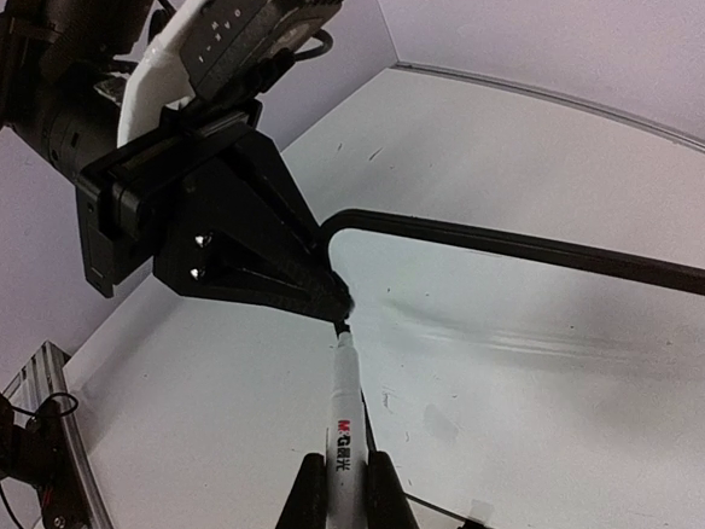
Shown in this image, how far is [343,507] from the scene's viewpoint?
76 millimetres

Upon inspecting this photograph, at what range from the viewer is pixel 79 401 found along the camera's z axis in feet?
1.44

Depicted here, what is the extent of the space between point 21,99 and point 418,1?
1.903 feet

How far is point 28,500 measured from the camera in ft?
1.17

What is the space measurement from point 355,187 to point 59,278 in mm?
420

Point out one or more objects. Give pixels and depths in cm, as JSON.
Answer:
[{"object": "white marker", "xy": [343, 434], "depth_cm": 9.5}]

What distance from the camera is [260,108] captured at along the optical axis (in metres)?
0.19

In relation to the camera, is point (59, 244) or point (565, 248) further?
point (59, 244)

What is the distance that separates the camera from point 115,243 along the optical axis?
0.13 metres

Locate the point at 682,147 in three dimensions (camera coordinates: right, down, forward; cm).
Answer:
(36.9, -12.8, 35.0)

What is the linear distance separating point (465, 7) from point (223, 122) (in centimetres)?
50.0

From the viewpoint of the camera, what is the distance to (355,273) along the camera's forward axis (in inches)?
6.21

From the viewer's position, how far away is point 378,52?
2.175ft

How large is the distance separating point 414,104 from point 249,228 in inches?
18.99

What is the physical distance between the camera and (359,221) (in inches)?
5.58

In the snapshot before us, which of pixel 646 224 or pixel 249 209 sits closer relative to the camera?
pixel 249 209

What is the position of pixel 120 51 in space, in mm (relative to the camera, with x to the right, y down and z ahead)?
(-109, -100, 157)

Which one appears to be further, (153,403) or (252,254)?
(153,403)
